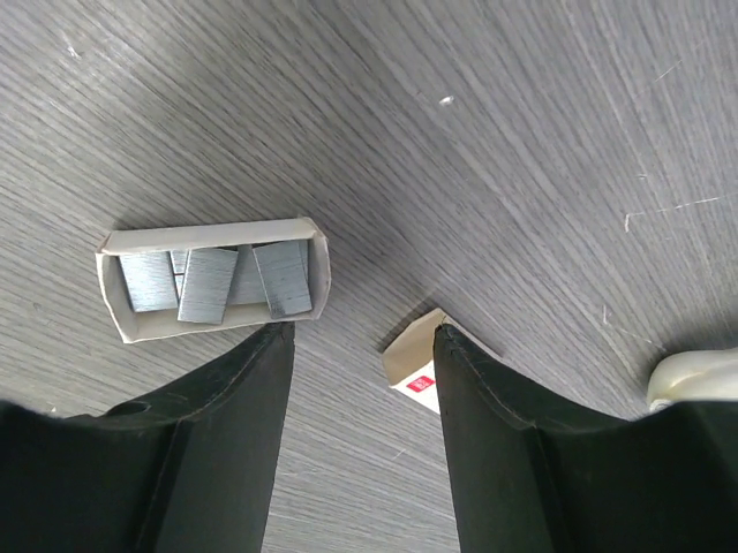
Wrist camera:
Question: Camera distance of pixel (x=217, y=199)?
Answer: The depth of pixel (x=217, y=199) is 12.4cm.

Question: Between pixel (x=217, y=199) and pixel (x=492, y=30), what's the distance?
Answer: Between pixel (x=217, y=199) and pixel (x=492, y=30), the distance is 8.8cm.

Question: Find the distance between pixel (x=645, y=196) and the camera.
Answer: The picture puts pixel (x=645, y=196) at a depth of 17.0cm.

